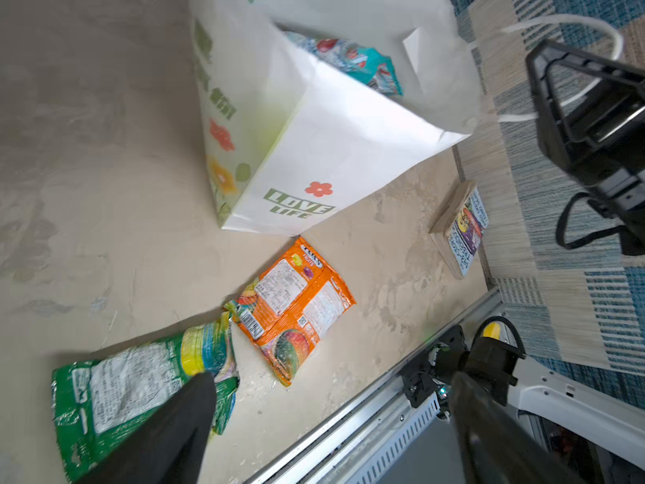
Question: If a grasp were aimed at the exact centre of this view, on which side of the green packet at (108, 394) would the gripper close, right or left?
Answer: right

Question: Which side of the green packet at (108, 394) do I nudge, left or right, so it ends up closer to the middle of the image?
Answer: left

